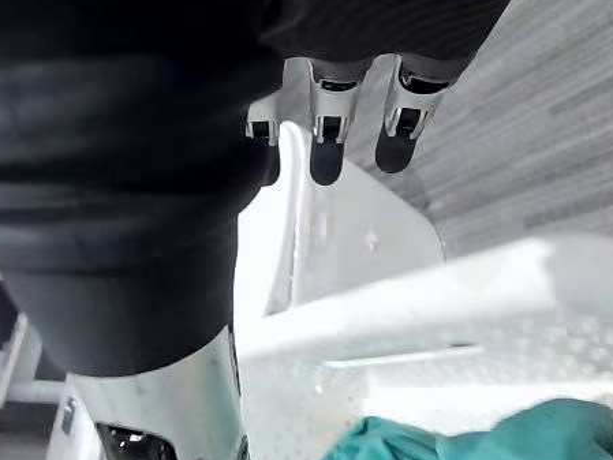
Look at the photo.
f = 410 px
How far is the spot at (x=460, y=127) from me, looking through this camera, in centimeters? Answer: 87.1 centimeters
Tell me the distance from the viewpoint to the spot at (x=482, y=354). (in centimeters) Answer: 22.5 centimeters
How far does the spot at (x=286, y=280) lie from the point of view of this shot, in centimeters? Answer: 55.8 centimeters
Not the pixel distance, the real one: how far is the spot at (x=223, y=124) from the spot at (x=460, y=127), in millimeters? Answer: 899 millimeters
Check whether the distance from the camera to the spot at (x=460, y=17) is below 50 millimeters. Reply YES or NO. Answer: NO
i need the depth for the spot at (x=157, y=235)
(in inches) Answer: 2.1 inches
